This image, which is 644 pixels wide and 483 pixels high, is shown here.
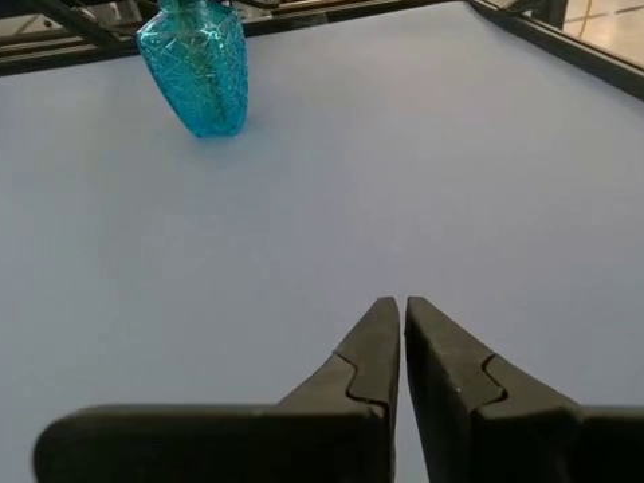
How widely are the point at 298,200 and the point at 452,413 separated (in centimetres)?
25.5

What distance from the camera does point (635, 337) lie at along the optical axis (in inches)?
7.41

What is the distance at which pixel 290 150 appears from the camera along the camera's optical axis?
0.368m

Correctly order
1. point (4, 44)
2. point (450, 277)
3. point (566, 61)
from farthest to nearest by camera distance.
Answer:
point (4, 44), point (566, 61), point (450, 277)

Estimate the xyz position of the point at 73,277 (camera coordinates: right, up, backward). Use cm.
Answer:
(-15.1, -2.2, -27.8)

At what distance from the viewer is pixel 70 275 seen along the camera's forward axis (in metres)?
0.279

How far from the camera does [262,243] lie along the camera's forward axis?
0.914ft

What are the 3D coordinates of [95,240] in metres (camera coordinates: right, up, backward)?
(-0.151, 0.000, -0.304)

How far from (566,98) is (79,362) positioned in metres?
0.427

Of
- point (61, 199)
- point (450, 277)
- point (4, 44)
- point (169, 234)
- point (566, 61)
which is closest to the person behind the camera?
point (450, 277)

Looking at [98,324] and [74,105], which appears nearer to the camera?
[98,324]

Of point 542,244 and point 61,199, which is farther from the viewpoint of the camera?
point 61,199

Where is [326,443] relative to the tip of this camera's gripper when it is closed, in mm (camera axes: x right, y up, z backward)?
(-20, 3, 74)

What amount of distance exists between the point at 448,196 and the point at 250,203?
14.0 cm

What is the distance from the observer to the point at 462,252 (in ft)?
0.811

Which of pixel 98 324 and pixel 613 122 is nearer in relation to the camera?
pixel 98 324

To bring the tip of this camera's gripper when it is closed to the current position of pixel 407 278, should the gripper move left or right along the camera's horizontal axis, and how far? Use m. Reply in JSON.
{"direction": "right", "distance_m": 0.027}

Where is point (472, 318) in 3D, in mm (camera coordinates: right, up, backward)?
(76, -39, -210)

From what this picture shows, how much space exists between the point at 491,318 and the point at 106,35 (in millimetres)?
620

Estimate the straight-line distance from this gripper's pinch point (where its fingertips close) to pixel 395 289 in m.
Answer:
0.128

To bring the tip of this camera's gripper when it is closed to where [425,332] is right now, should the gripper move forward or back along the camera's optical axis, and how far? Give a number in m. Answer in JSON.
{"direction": "back", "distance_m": 0.026}

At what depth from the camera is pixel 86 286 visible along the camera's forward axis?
270 mm

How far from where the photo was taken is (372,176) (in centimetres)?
32.2

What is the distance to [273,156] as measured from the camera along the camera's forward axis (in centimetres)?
36.3

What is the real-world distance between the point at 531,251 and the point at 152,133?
1.152 feet

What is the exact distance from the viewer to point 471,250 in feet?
0.814

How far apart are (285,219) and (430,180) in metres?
0.108
